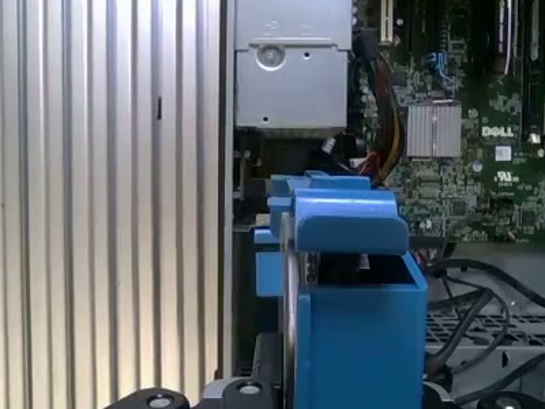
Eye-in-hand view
> What distance is the point at (203, 152) from the camera at?
Estimated at 46.8 centimetres.
> Say the depth of the point at (25, 331).
Close to 47.3 centimetres.
> Give the depth of the point at (319, 246) relative to the camera.
It's about 9.3 centimetres away.
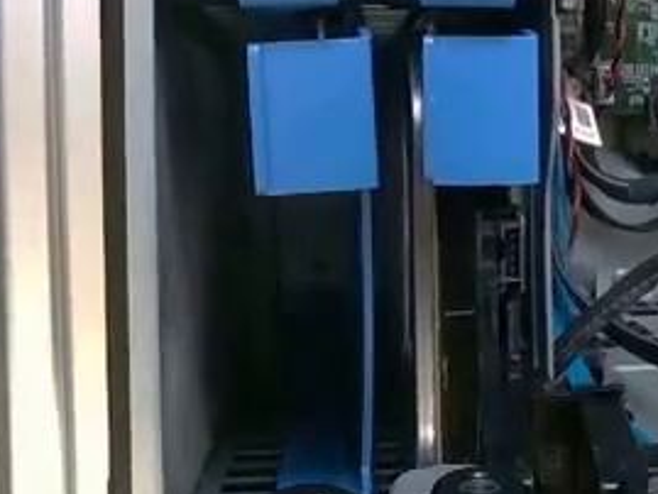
> What distance is the point at (152, 67) from the camera at?
Estimated at 15.5 centimetres.
> Say the depth of the point at (326, 6).
Close to 17.0 centimetres.
> Give the depth of the point at (563, 123) relative to the camera.
It's about 24.0 centimetres away.
